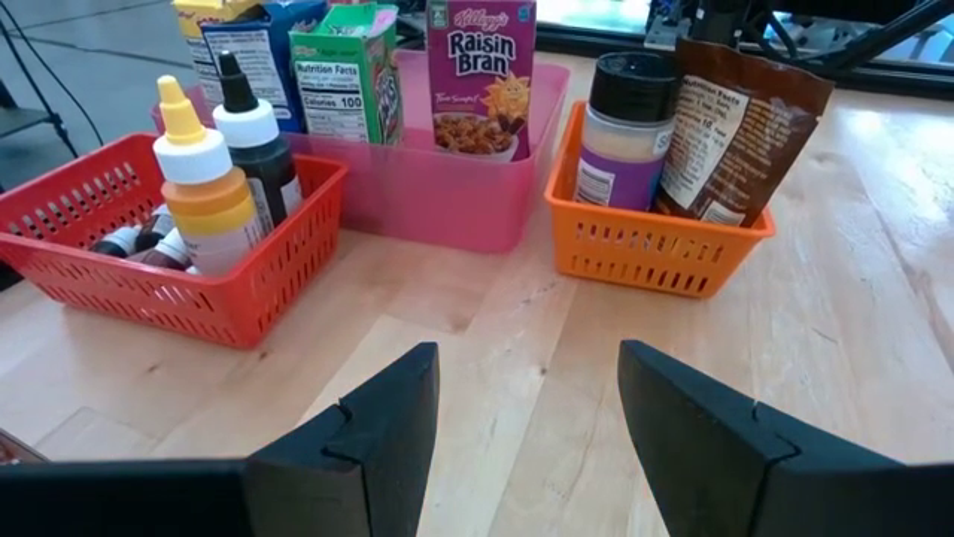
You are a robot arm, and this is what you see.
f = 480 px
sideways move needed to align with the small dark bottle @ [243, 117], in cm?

left 12.3

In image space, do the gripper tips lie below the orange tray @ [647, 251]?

yes

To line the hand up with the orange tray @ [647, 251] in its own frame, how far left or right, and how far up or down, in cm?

right 7.9 and down 2.2

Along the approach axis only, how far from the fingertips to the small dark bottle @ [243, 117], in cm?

14.2

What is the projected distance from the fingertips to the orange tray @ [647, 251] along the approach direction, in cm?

15.3

